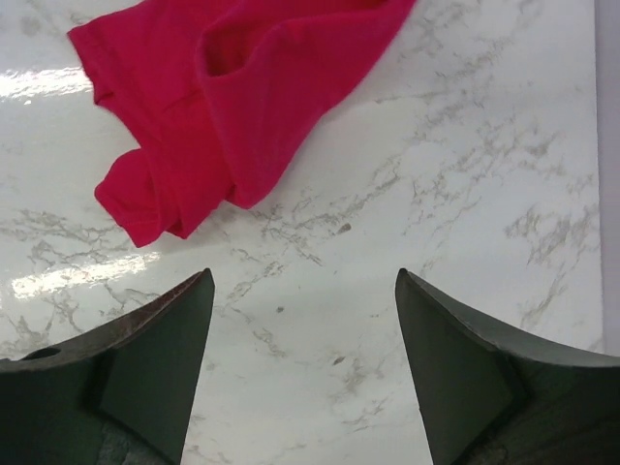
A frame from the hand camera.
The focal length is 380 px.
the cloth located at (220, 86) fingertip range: 0.117 m
